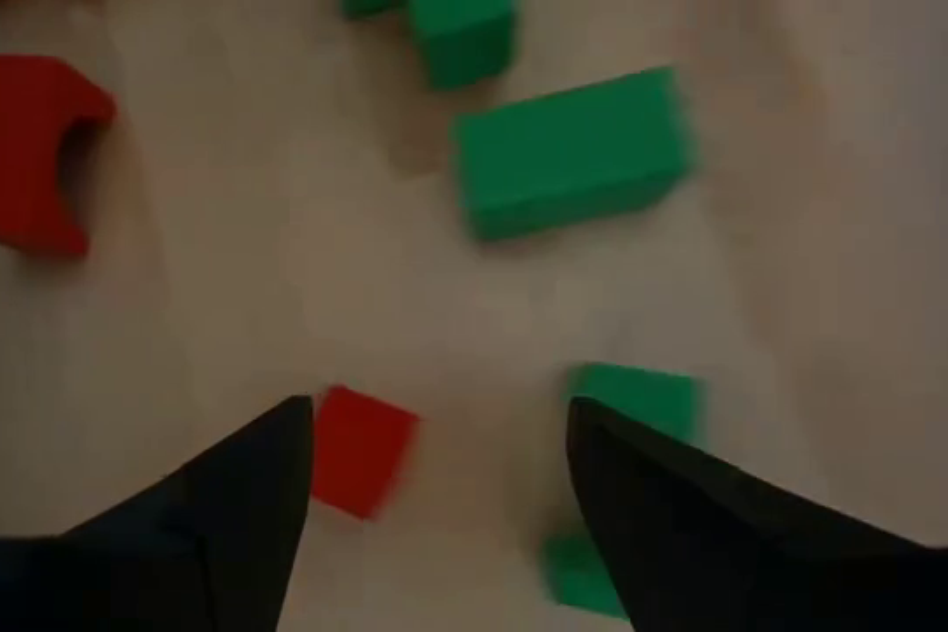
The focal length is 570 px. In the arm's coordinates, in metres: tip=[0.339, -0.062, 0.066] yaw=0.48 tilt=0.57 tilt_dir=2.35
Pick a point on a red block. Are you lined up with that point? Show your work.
Red block: pixel (359, 452)
Going straight down, the gripper lands at: (469, 425)
Offset right in the picture ≈ -0.028 m
Offset up in the picture ≈ -0.007 m
Picture right, in the arm's axes = (cos(yaw), sin(yaw)) = (cos(0.48), sin(0.48)) = (0.887, 0.462)
Picture up, in the arm's axes = (-sin(yaw), cos(yaw)) = (-0.462, 0.887)
Move = offset right · picture right + offset up · picture up = -0.028 · (0.887, 0.462) + (-0.007) · (-0.462, 0.887) = (-0.022, -0.019) m
New position = tip + move = (0.339, -0.062) + (-0.022, -0.019) = (0.317, -0.081) m
Length of the move = √((-0.022)² + (-0.019)²) = 0.029 m
Lined up (within 0.02 m)? 0.029 ≥ 0.02, so no
